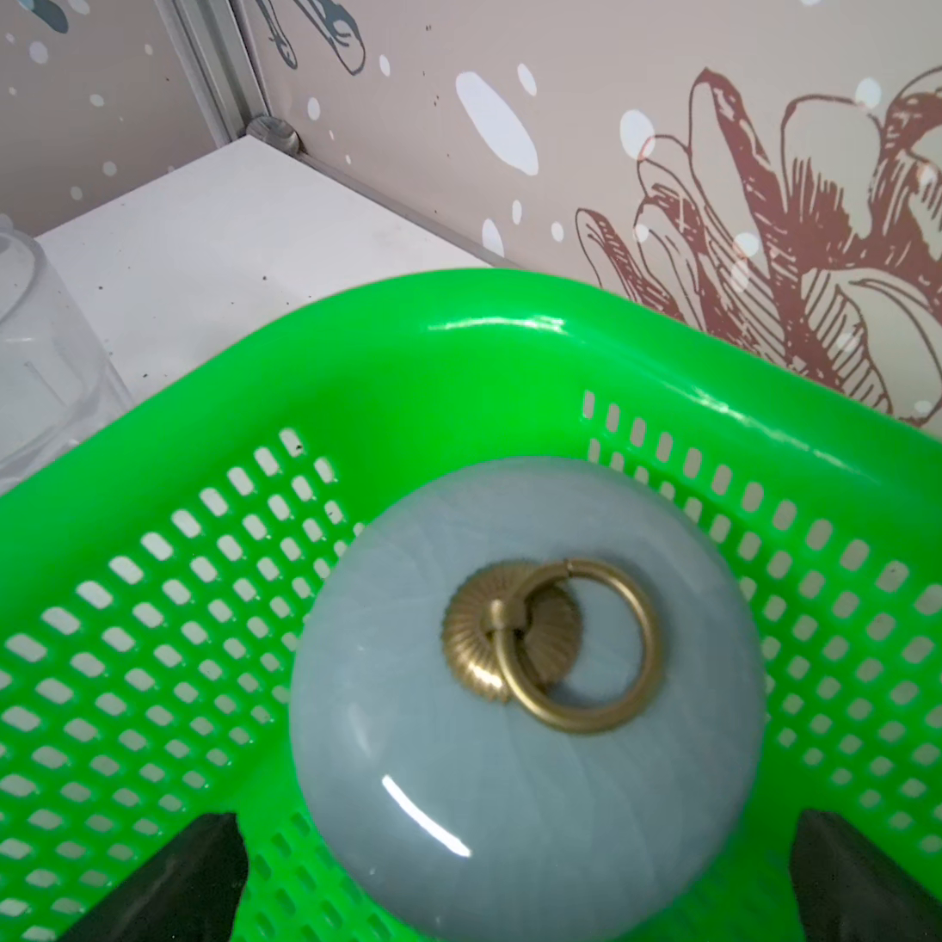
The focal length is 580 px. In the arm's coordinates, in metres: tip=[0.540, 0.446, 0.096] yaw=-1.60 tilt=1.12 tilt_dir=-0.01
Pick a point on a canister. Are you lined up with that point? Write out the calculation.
Canister: pixel (524, 704)
Where the gripper would land if lowered straight down: (513, 842)
Gap right in the image ≈ 0.003 m
Gap up in the image ≈ 0.009 m
Image right, in the arm's axes = (cos(yaw), sin(yaw)) = (cos(-1.60), sin(-1.60)) = (-0.029, -1.000)
Image up, in the arm's axes = (-sin(yaw), cos(yaw)) = (1.000, -0.029)
Move = gap right * image right + gap up * image up = 0.003 * (-0.029, -1.000) + 0.009 * (1.000, -0.029) = (0.009, -0.003) m
Goal = tip + move = (0.540, 0.446) + (0.009, -0.003) = (0.549, 0.443) m
Distance to move = sqrt(0.009^2 + (-0.003)^2) = 0.009 m
Lined up (within 0.02 m)? 0.009 < 0.02, so yes
